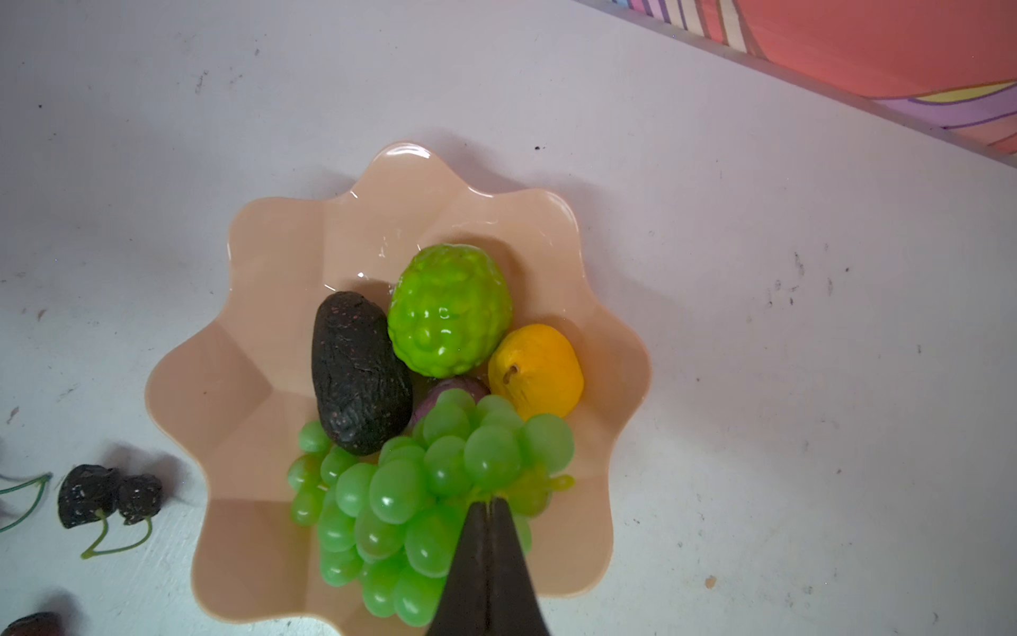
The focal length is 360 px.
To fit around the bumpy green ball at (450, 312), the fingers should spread 6.1 cm.
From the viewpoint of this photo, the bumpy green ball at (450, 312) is 17.9 cm away.
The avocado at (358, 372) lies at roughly 19.2 cm from the camera.
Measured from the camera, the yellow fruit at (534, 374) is 18.5 cm away.
